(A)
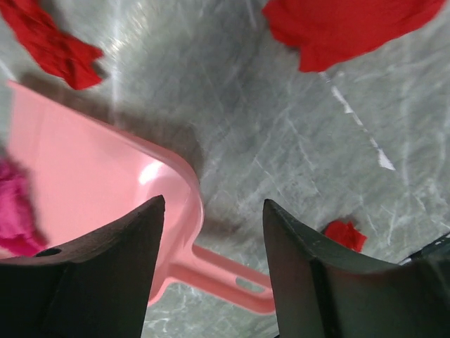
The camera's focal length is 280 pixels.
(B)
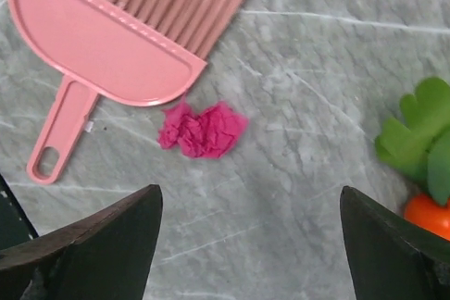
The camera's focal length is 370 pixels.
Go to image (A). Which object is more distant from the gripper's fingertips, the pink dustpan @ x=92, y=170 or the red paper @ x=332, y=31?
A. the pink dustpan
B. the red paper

B. the red paper

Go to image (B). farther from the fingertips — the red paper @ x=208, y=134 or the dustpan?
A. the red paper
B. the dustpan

B. the dustpan

